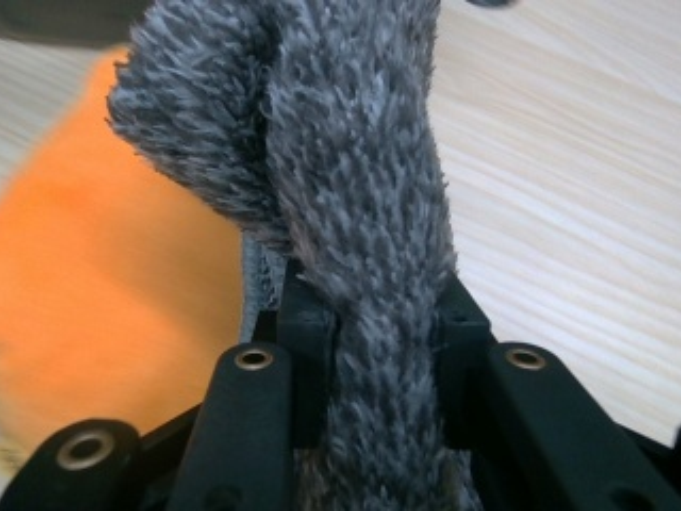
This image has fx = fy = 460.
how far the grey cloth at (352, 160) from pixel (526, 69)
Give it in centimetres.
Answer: Just about 25.5 cm.
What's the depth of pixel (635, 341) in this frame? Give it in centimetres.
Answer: It's about 22.1 cm away.
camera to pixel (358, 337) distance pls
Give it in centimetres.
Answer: Roughly 7.4 cm from the viewpoint.
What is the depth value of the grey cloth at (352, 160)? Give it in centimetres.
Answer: The grey cloth at (352, 160) sits about 7.3 cm away.
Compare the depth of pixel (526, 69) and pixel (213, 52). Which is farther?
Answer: Pixel (526, 69) sits farther back.
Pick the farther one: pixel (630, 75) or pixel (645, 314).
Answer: Pixel (630, 75) is the more distant one.
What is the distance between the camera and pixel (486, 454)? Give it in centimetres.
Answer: Somewhere near 7.0 cm.
